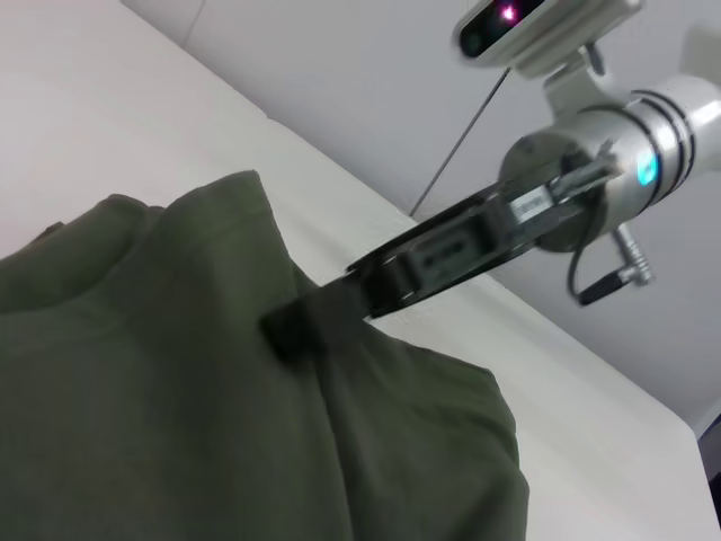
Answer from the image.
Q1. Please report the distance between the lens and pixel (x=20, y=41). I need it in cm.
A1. Maybe 56.1 cm.

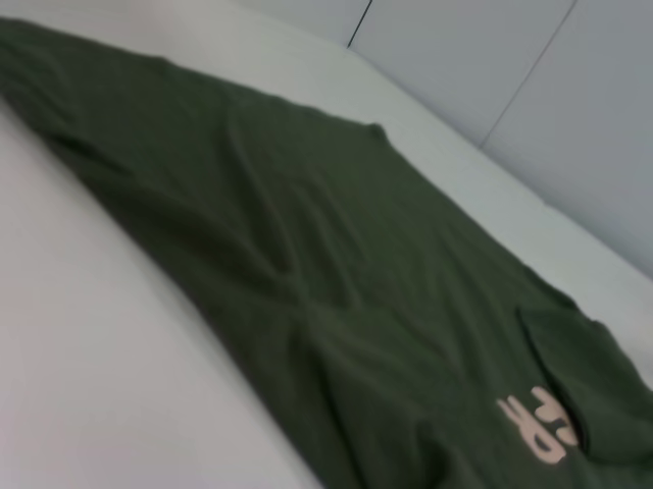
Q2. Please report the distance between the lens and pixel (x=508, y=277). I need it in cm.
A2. Maybe 61.4 cm.

